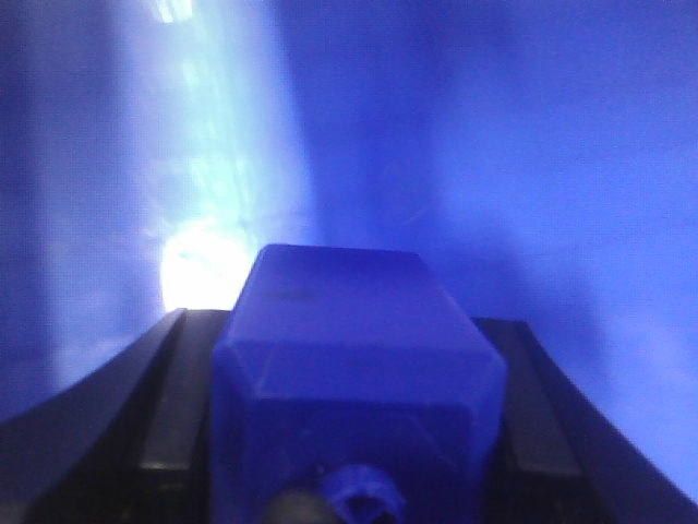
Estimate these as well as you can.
- From where this photo was taken, how far away is the surface at x=626, y=102?
(A) 0.13 metres
(B) 0.20 metres
(C) 0.32 metres
- B
- The surface at x=237, y=338 — depth?
(A) 0.08 metres
(B) 0.31 metres
(C) 0.63 metres
(D) 0.15 metres
- A
- i need the depth for the surface at x=60, y=309
(A) 0.29 metres
(B) 0.18 metres
(C) 0.47 metres
(D) 0.76 metres
- B
- Farther one, the surface at x=229, y=350 or the surface at x=406, y=175?
(A) the surface at x=406, y=175
(B) the surface at x=229, y=350
- A
